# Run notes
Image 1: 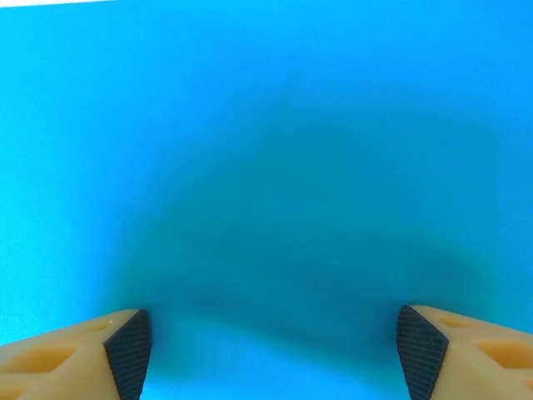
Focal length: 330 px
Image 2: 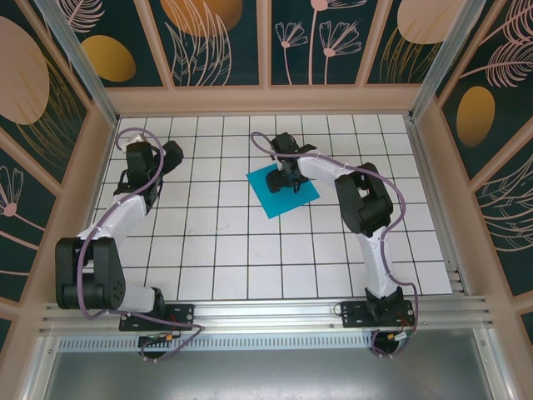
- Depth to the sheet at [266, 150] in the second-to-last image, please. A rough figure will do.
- 9 cm.
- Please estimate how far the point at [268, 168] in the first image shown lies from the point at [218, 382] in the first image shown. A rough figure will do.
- 6 cm.
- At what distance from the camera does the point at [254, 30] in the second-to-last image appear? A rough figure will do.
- 8 cm.
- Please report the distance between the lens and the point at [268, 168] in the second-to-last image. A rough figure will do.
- 9 cm.
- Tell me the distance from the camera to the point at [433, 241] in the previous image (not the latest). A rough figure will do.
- 9 cm.
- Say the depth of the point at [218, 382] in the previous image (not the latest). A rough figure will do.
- 10 cm.
